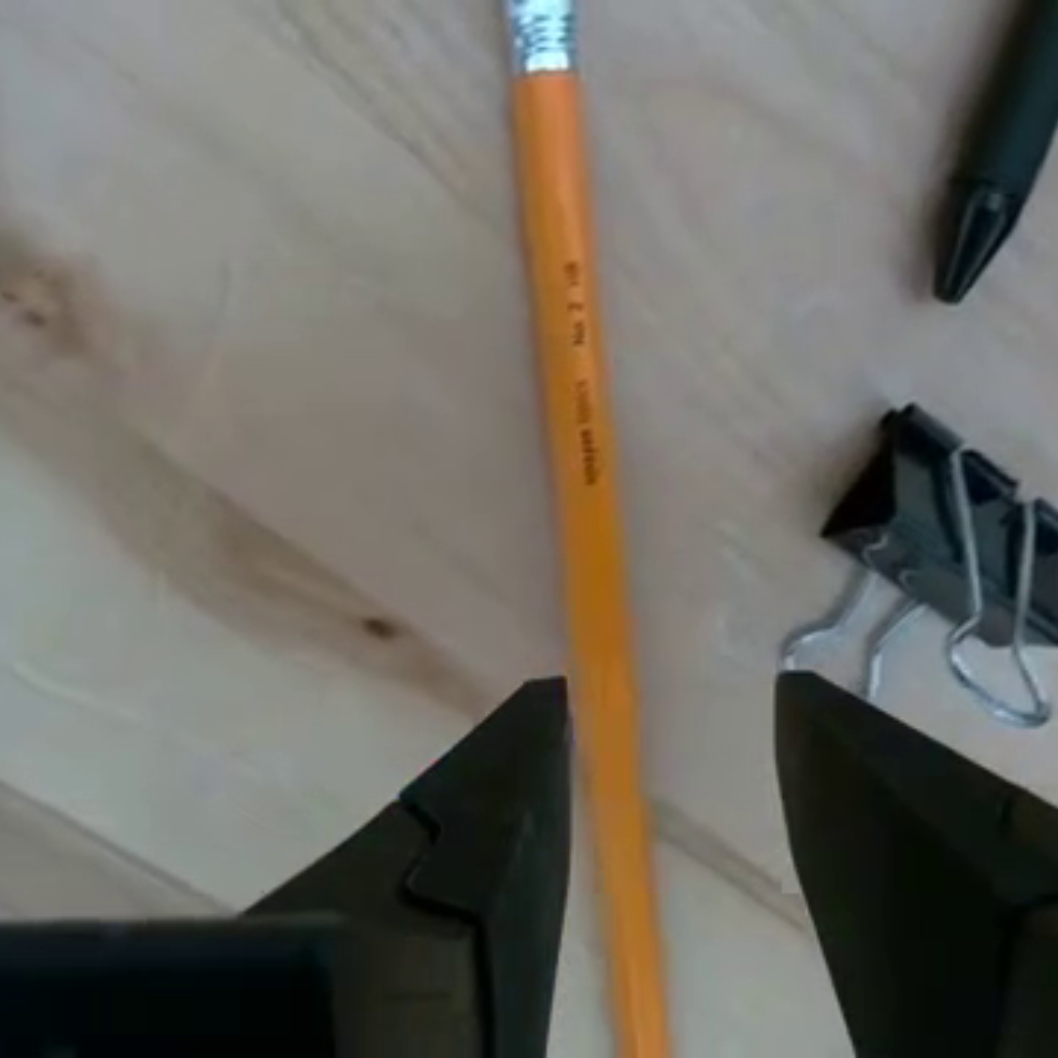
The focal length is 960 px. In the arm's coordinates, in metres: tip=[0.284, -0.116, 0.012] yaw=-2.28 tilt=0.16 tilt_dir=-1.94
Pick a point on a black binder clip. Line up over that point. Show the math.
Black binder clip: pixel (938, 527)
Going straight down, the gripper lands at: (633, 641)
Gap right in the picture ≈ 0.038 m
Gap up in the picture ≈ 0.016 m
Picture right, in the arm's axes = (cos(yaw), sin(yaw)) = (cos(-2.28), sin(-2.28)) = (-0.651, -0.759)
Picture up, in the arm's axes = (-sin(yaw), cos(yaw)) = (0.759, -0.651)
Move = gap right × picture right + gap up × picture up = 0.038 × (-0.651, -0.759) + 0.016 × (0.759, -0.651) = (-0.013, -0.039) m
Goal = tip + move = (0.284, -0.116) + (-0.013, -0.039) = (0.271, -0.155) m
Distance to move = √((-0.013)² + (-0.039)²) = 0.041 m
Already lined up (within 0.02 m)? 0.041 ≥ 0.02, so no
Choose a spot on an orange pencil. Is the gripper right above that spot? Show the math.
Orange pencil: pixel (548, 92)
Going straight down, the gripper lands at: (633, 641)
Gap right in the picture ≈ -0.010 m
Gap up in the picture ≈ 0.067 m
Picture right, in the arm's axes = (cos(yaw), sin(yaw)) = (cos(-2.28), sin(-2.28)) = (-0.651, -0.759)
Picture up, in the arm's axes = (-sin(yaw), cos(yaw)) = (0.759, -0.651)
Move = gap right × picture right + gap up × picture up = -0.010 × (-0.651, -0.759) + 0.067 × (0.759, -0.651) = (0.057, -0.036) m
Goal = tip + move = (0.284, -0.116) + (0.057, -0.036) = (0.341, -0.152) m
Distance to move = √(0.057² + (-0.036)²) = 0.067 m
Lined up (within 0.02 m)? 0.067 ≥ 0.02, so no
